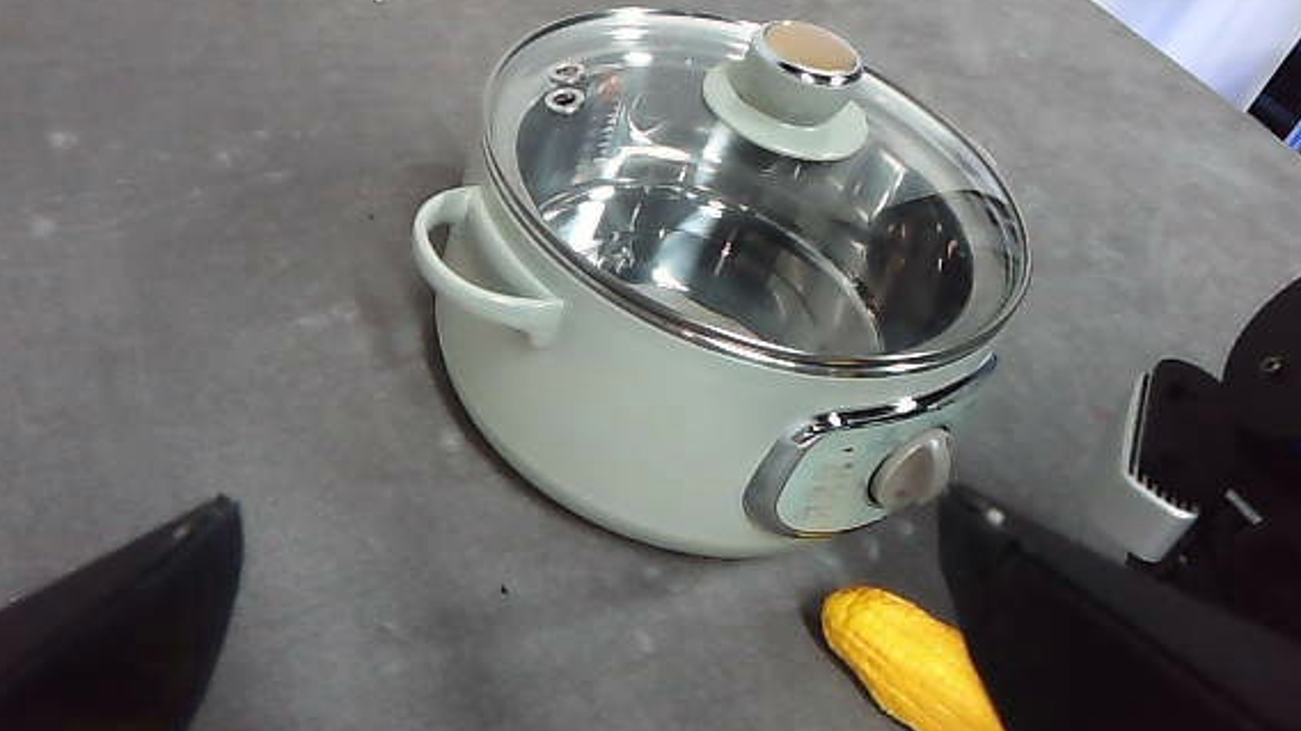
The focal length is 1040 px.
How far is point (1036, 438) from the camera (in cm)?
56.8
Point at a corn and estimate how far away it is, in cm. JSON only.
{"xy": [919, 670], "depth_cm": 39.9}
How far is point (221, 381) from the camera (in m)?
0.466
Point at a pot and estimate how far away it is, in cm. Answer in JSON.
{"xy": [621, 429], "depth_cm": 39.3}
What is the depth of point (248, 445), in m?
0.445
